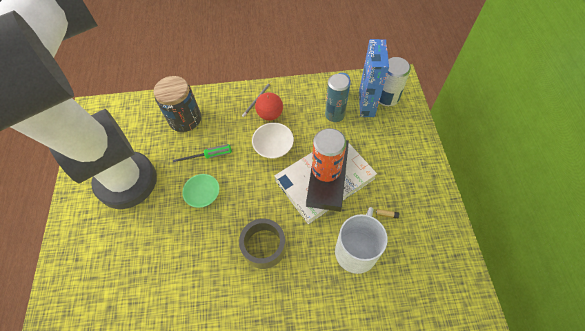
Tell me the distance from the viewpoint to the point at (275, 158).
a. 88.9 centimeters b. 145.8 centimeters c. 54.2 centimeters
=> a
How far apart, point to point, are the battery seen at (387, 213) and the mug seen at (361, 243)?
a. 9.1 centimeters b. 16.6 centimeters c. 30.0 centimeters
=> a
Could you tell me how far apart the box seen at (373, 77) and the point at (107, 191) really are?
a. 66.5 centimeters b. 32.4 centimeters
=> a
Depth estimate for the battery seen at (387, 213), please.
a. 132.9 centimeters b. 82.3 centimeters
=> b
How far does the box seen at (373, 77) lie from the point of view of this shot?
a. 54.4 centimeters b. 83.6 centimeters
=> b
